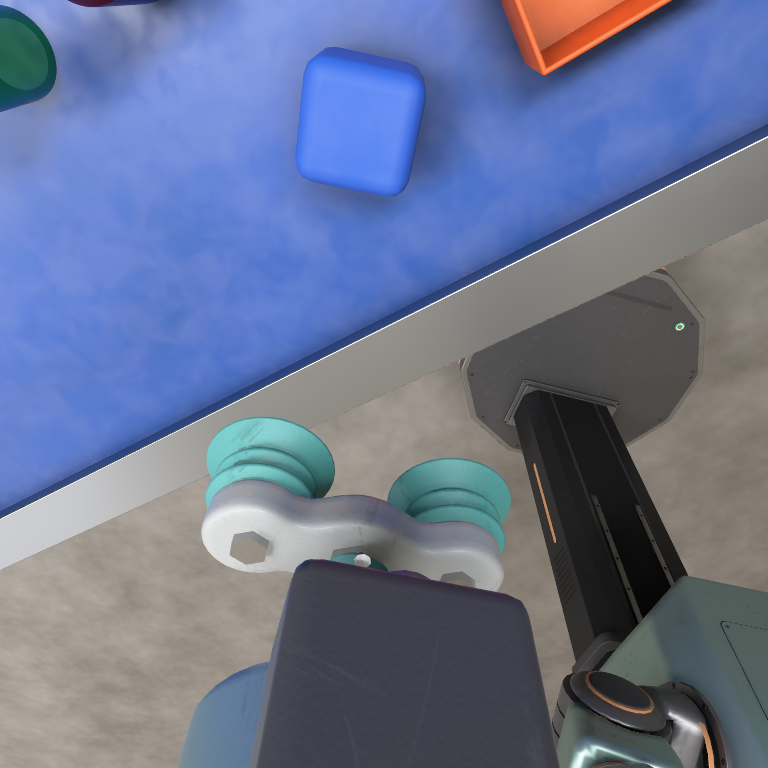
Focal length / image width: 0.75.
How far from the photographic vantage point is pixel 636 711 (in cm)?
54.1

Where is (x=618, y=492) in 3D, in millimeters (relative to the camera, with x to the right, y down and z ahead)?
(458, 212, 1130)

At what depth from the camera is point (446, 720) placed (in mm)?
61

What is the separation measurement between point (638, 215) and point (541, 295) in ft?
0.34

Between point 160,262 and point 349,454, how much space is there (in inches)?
53.85

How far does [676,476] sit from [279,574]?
57.38 inches

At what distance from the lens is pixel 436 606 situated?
2.83 inches

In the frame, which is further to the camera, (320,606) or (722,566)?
(722,566)

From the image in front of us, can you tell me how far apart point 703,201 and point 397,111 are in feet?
0.90

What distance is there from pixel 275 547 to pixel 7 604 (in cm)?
285.6

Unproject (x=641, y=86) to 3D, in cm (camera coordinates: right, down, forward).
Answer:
(20.1, -23.2, 45.2)

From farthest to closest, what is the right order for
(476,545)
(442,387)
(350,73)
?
1. (442,387)
2. (350,73)
3. (476,545)

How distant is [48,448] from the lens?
2.244ft

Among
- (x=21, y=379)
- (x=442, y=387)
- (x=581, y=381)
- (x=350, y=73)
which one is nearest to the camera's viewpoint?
(x=350, y=73)

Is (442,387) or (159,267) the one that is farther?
(442,387)

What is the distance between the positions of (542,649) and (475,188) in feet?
7.93

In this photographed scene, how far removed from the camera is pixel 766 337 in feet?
5.20

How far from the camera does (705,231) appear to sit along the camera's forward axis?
49.5 cm

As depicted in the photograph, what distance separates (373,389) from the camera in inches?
23.55

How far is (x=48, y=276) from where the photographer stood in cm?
55.9

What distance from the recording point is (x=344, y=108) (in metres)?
0.39

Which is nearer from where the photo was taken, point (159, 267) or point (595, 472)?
point (159, 267)

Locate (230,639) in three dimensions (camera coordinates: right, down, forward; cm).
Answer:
(-65.7, 109.3, 247.8)
